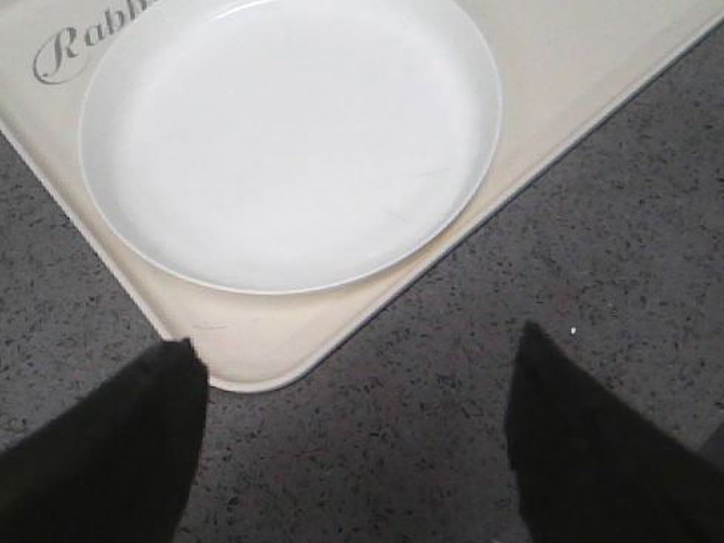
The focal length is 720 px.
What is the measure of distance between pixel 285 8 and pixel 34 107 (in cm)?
13.1

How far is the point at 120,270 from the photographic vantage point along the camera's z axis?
0.30m

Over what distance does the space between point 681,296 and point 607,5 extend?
0.15 meters

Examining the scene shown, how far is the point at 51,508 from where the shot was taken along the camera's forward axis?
0.247ft

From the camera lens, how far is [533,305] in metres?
0.29

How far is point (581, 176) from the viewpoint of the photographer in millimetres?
311

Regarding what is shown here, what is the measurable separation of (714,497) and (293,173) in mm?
260

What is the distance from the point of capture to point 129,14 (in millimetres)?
373

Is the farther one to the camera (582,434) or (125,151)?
(125,151)

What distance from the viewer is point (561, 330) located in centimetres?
28.2

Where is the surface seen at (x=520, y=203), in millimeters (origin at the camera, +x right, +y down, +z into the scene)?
(67, -29, 307)

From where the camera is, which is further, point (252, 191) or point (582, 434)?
point (252, 191)

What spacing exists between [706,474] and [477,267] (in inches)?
8.57

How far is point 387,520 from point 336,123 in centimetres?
17.0

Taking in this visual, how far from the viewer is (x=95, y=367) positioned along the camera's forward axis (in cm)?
28.9

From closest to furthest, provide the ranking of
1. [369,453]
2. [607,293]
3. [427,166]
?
[369,453], [607,293], [427,166]

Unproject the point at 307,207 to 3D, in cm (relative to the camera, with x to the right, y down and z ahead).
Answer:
(-2.3, -2.7, 30.9)

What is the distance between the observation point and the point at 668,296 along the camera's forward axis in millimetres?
285

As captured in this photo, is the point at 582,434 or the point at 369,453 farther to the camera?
the point at 369,453

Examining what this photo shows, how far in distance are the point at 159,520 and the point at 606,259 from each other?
233mm

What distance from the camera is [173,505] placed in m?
0.11

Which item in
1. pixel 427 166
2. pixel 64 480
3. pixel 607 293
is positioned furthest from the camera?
pixel 427 166

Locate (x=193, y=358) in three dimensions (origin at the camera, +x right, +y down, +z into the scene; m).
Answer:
(-0.026, 0.013, 0.112)
